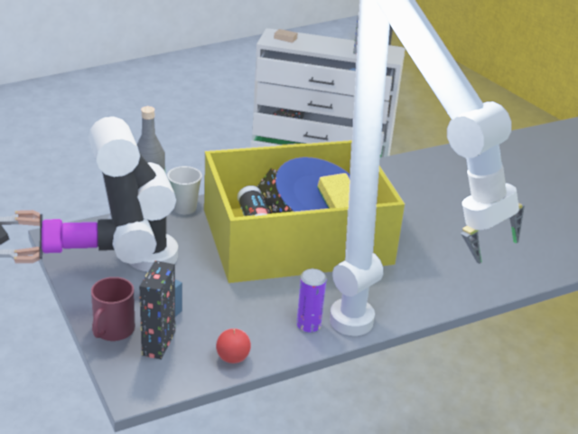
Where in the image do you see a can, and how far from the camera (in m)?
(311, 300), 1.871 m

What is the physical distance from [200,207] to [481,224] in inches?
37.11

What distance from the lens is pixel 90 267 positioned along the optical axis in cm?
206.1

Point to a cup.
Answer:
(185,188)

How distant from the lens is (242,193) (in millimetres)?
2145

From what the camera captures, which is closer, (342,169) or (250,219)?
(250,219)

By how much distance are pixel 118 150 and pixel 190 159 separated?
2.261 m

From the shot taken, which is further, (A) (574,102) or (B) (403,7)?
(A) (574,102)

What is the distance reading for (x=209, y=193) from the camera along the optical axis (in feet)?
7.161

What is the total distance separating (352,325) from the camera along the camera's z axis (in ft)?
6.248

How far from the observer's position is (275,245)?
6.624 feet

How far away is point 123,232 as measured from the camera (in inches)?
75.83

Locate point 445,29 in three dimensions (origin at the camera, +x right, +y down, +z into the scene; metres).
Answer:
(0.899, -1.075, 5.235)

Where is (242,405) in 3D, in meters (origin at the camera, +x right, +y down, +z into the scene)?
(-0.147, 0.596, 2.885)

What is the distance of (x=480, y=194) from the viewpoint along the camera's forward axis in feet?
4.959

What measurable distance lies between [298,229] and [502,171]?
61.5 cm

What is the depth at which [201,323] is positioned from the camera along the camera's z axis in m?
1.927

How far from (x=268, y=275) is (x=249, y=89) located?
2814 mm

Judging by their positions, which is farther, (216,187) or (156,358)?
(216,187)
